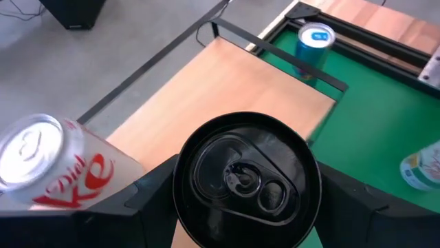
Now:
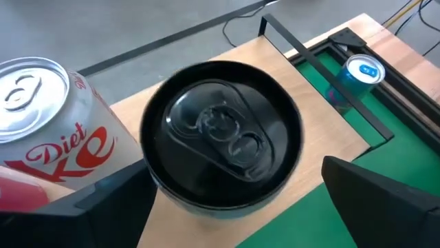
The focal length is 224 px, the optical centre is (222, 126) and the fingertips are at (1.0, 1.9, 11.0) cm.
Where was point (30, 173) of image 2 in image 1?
[54, 204]
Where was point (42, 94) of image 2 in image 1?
[44, 141]
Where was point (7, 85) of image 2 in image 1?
[17, 143]
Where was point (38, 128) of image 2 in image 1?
[50, 167]
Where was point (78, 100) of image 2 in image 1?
[72, 138]
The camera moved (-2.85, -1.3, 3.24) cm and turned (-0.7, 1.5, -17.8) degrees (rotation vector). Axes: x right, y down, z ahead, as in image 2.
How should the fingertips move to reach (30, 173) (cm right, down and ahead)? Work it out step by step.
Same point in image 1: (54, 204)
Lens distortion: small
With the camera's turn undone = (54, 204) rotated by (0.7, -1.5, 17.8) degrees = (29, 146)
Parallax in y = 146 - 173 = -27 px
Pixels from centre = 146 - 126 = 20 px
Depth = (focal length · move down - pixels from centre · move ahead) / parallax = (224 · (-1.3) - 20 · 3.24) / (-27) = (-291.2 - 64.8) / (-27) = -356 / (-27) = 13.2 cm
Right of the camera ≈ -11.5 cm
Down from the camera ≈ 2.8 cm
From the fingertips = (right, down, depth) - fingertips = (-11.5, 2.8, 13.2) - (1.0, 1.9, 11.0) = (-12.5, 0.9, 2.2) cm
Would the fingertips close on that exact spot? no
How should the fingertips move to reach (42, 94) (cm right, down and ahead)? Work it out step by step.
Same point in image 1: (44, 141)
Lens distortion: small
With the camera's turn undone = (44, 141) rotated by (0.7, -1.5, 17.8) degrees = (39, 81)
Parallax in y = 81 - 94 = -13 px
Pixels from centre = 81 - 126 = -45 px
Depth = (focal length · move down - pixels from centre · move ahead) / parallax = (224 · (-1.3) - (-45) · 3.24) / (-13) = (-291.2 - (-145.8)) / (-13) = -145.4 / (-13) = 11.2 cm
Right of the camera = (x - centre x) · depth / focal length = (42 - 222) · 11.2 / 224 = -9.0 cm
Down from the camera = (y - centre y) · depth / focal length = (94 - 126) · 11.2 / 224 = -1.6 cm
From the fingertips = (right, down, depth) - fingertips = (-9.0, -1.6, 11.2) - (1.0, 1.9, 11.0) = (-10.0, -3.5, 0.2) cm
Would the fingertips close on that exact spot? no
